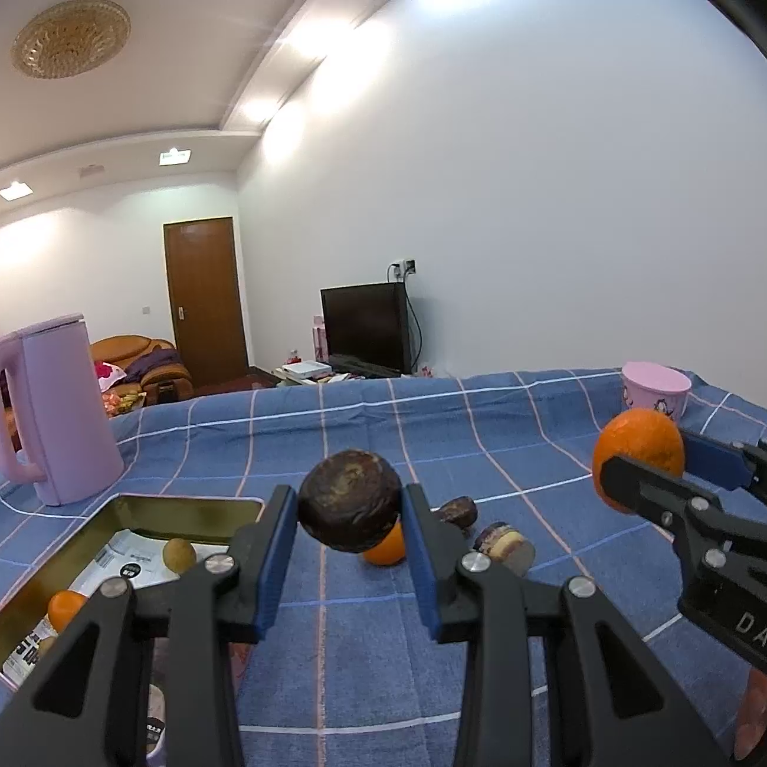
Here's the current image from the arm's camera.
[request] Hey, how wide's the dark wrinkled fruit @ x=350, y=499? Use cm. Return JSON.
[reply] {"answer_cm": 3.5}
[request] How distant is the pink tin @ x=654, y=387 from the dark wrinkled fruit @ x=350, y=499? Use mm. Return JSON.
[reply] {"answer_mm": 399}
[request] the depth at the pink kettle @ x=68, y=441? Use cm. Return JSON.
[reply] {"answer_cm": 32.4}
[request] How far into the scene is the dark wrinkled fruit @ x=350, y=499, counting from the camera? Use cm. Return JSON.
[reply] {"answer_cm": 11.6}
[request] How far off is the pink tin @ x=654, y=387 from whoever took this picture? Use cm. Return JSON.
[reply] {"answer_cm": 30.1}
